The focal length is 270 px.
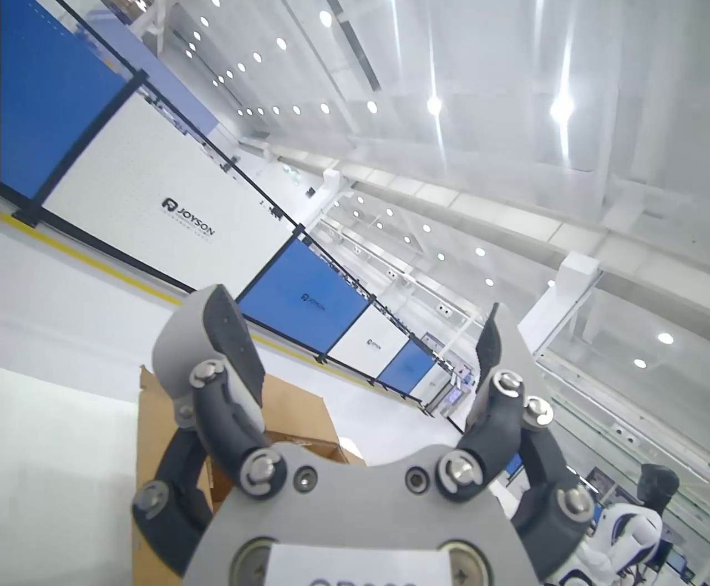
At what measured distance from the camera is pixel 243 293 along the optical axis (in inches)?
99.05

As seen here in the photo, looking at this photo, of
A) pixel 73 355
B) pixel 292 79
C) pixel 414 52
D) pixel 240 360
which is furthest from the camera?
pixel 292 79

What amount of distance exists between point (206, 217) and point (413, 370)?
4093 mm

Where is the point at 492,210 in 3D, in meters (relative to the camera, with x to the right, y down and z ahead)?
(2.576, -1.632, 5.179)

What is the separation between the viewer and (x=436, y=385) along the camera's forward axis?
18.606 ft

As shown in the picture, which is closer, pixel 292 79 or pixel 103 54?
pixel 103 54

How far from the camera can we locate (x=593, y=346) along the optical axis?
602.3 centimetres

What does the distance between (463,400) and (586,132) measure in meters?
5.42

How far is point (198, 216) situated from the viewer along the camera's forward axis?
2.01 meters

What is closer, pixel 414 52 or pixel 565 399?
pixel 414 52

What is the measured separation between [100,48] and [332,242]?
20.180 ft

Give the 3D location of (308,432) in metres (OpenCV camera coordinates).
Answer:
(-0.101, 0.262, 0.492)

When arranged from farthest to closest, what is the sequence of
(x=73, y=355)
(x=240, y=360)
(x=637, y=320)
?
(x=637, y=320), (x=73, y=355), (x=240, y=360)

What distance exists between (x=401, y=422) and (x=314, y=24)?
6923mm

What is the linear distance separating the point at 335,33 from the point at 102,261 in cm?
524.5

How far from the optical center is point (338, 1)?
156.02 inches

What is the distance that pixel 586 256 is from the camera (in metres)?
3.97

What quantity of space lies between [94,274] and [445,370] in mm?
5486

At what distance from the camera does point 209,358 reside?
0.08 metres

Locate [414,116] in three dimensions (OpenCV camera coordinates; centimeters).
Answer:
(99.7, -335.5, 495.6)

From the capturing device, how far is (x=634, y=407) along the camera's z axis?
5.46 metres

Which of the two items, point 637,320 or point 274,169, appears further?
point 274,169

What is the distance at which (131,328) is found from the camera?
59.33 inches
